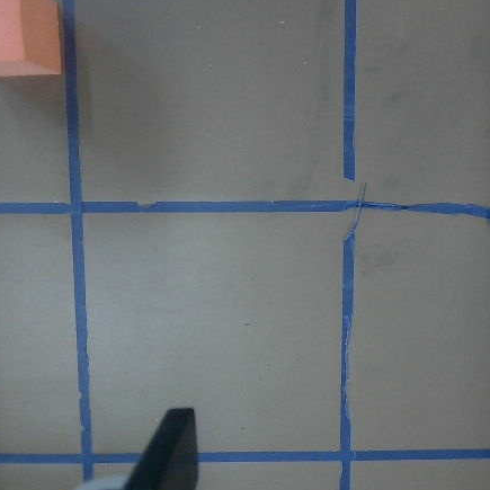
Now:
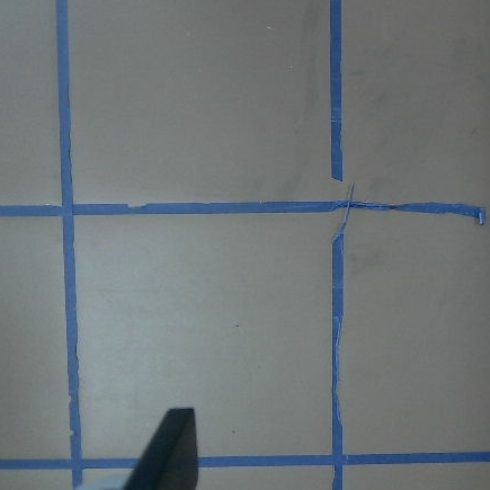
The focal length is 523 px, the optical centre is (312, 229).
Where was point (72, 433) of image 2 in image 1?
[83, 428]
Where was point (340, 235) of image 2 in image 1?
[352, 235]
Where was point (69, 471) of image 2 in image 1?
[80, 465]
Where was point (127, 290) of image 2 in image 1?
[137, 288]
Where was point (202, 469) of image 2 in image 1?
[206, 466]
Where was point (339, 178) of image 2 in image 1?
[351, 177]
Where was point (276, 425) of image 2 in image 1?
[285, 422]
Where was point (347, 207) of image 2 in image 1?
[359, 207]
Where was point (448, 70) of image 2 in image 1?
[464, 68]
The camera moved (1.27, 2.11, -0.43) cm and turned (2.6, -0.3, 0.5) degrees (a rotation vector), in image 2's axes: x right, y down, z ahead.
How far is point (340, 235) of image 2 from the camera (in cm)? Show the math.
In image 1: (352, 235)
Lens distortion: small
With the camera's turn undone = (352, 235) rotated by (-2.6, 0.3, -0.5) degrees = (355, 258)
Shift in y = 258 − 235 = 23 px
Pixels from centre = 258 − 229 = 29 px
Depth = (focal length × move down − pixels from centre × move ahead) / shift = (523 × 2.11 − 29 × (-0.43)) / 23 = (1103.53 − (-12.47)) / 23 = 1116 / 23 = 48.5 cm
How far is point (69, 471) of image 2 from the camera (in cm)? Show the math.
In image 1: (80, 465)
Lens distortion: small
With the camera's turn undone = (80, 465) rotated by (-2.6, 0.3, -0.5) degrees = (80, 496)
Shift in y = 496 − 471 = 25 px
Pixels from centre = 496 − 229 = 267 px
Depth = (focal length × move down − pixels from centre × move ahead) / shift = (523 × 2.11 − 267 × (-0.43)) / 25 = (1103.53 − (-114.81)) / 25 = 1218.34 / 25 = 48.7 cm
